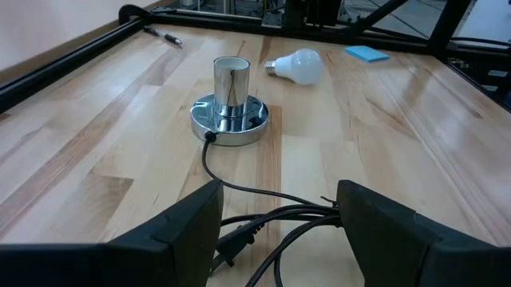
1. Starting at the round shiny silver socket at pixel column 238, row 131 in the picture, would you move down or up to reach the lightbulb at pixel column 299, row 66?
Up
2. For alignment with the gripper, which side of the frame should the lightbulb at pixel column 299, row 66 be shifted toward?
Left
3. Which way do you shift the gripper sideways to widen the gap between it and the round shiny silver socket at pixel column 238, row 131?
Right
